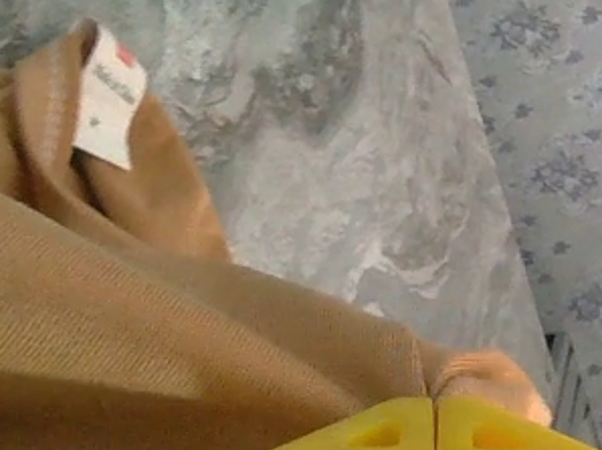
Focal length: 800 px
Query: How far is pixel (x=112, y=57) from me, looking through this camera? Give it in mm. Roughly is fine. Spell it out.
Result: Two hundred four millimetres.
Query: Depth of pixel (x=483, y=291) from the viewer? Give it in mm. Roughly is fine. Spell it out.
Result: Four hundred seventy-one millimetres.
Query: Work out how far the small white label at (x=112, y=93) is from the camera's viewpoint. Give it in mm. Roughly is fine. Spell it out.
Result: Two hundred four millimetres.
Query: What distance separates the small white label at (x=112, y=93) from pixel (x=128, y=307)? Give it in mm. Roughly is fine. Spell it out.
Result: One hundred five millimetres.
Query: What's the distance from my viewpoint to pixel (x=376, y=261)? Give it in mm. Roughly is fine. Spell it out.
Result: Three hundred fifty-two millimetres.
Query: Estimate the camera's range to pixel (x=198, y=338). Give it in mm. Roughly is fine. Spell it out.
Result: One hundred ten millimetres.
